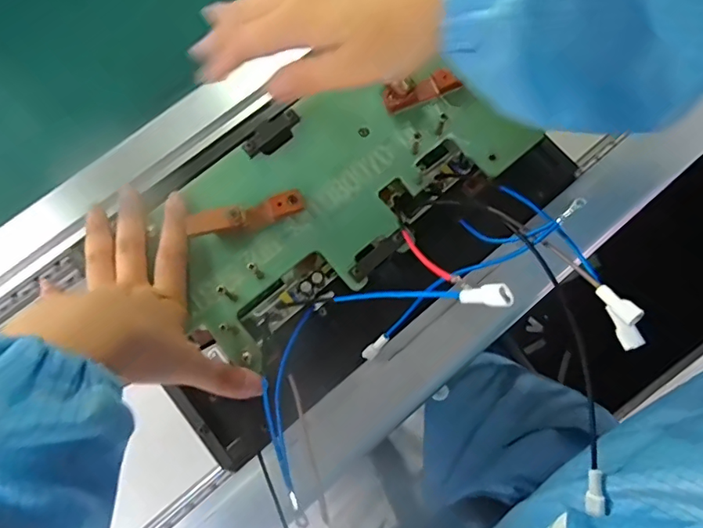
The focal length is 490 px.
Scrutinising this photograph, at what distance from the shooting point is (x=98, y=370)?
0.655 feet

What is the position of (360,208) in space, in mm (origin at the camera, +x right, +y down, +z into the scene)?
(6, -38, 331)

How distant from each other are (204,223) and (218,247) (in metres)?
0.021

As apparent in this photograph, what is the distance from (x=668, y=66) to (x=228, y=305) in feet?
0.914

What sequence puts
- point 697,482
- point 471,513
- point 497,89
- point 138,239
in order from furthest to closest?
point 471,513, point 138,239, point 497,89, point 697,482

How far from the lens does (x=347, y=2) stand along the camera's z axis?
0.816 feet

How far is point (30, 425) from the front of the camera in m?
0.166

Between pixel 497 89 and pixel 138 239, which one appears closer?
pixel 497 89

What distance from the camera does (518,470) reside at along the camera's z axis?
1.418ft

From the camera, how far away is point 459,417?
50.7 centimetres

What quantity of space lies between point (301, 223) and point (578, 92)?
0.184 m

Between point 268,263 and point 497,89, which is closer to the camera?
point 497,89

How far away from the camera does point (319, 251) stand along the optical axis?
328 mm

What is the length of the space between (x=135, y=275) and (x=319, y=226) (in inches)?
4.79

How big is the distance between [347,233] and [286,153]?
0.295 ft

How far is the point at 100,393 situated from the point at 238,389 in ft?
0.360

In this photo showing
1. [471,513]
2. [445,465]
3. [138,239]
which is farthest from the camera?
[445,465]

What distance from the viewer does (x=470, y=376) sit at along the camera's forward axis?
54.9 cm

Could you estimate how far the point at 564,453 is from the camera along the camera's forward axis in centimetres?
42.5

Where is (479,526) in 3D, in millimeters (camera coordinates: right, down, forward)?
(107, 220, 407)

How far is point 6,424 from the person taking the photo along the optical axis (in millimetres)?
163

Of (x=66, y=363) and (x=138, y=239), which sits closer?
(x=66, y=363)

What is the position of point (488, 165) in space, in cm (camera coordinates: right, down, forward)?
(9.6, -6.9, 33.9)
